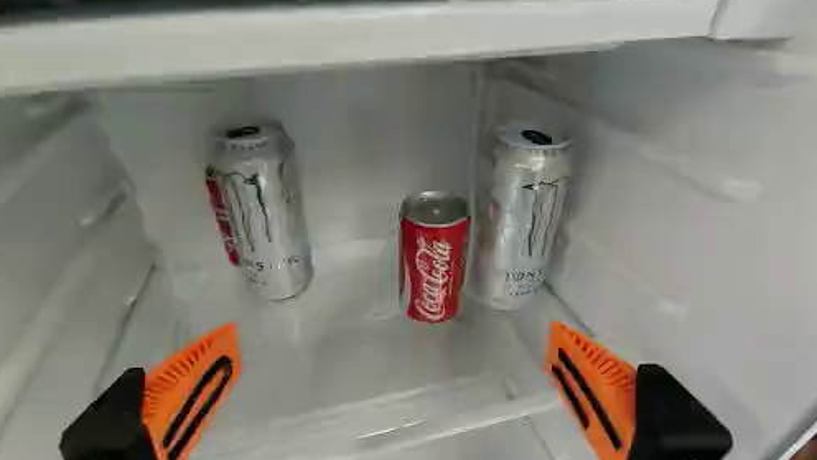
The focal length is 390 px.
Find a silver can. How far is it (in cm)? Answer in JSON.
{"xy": [254, 162], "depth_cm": 29.4}
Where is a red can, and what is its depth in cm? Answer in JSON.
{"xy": [434, 216], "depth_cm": 30.1}
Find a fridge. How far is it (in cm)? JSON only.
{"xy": [74, 5], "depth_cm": 11.5}
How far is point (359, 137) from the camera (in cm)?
41.6
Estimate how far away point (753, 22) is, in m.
0.160
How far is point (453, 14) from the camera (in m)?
0.131
